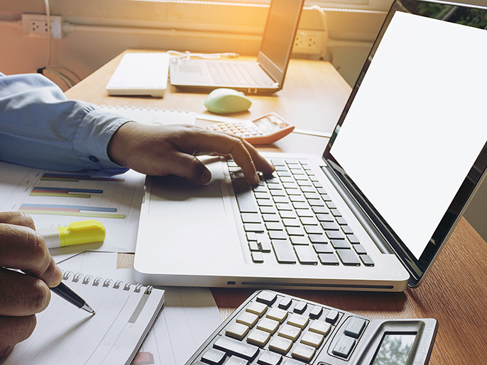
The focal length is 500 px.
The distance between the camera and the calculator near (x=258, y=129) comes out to 0.724 metres.
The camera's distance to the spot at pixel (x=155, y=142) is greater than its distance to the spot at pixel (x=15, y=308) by 0.216 metres.
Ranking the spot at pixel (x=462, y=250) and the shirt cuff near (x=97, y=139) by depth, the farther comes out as the shirt cuff near (x=97, y=139).
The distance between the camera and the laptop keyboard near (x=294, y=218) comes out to 0.485 metres.
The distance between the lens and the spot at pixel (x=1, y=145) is 0.600 metres.
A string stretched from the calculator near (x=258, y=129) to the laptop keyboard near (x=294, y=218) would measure 0.263 metres.
